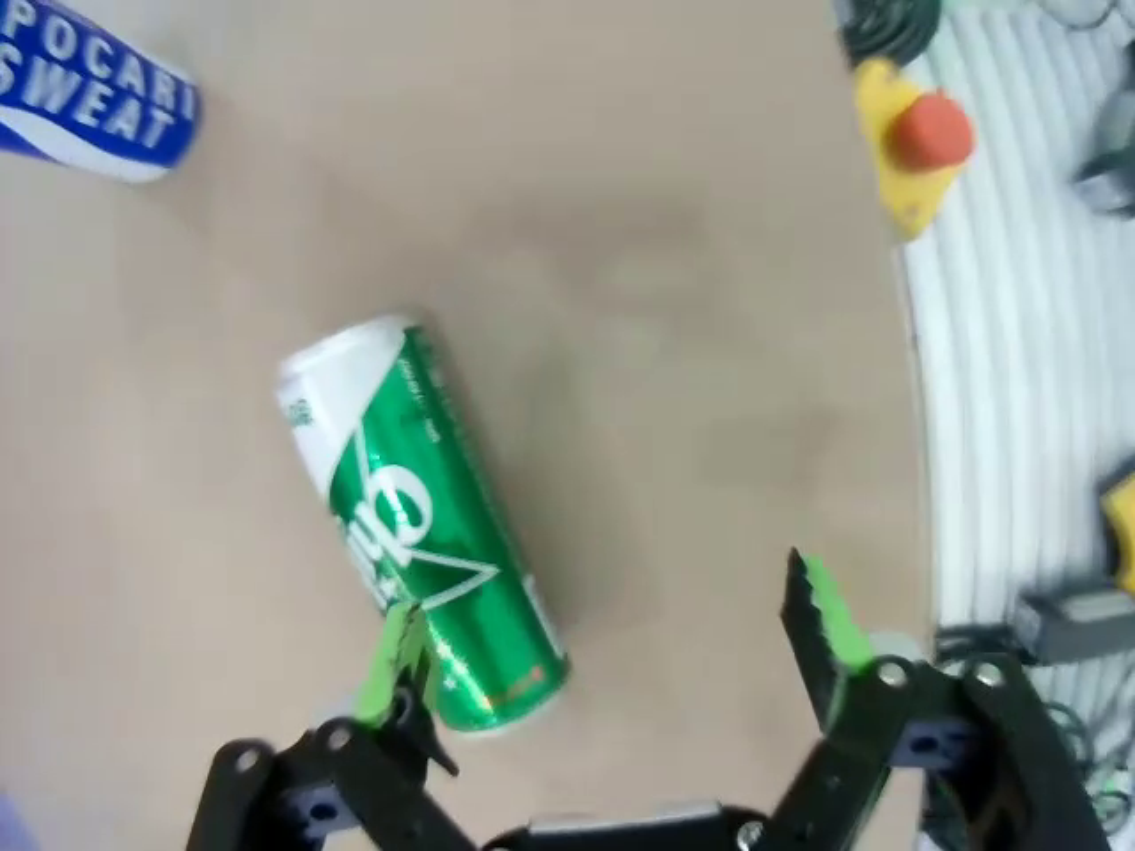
If the image were rotated 180 degrees in its own plane, which side of the green can at (x=424, y=525) would the blue can at (x=98, y=109) be on, right or left?
Answer:
Right
When the green can at (x=424, y=525) and the blue can at (x=98, y=109) are slid together sideways, which edge of the green can at (x=424, y=525) makes contact, right or left?
Answer:
Left
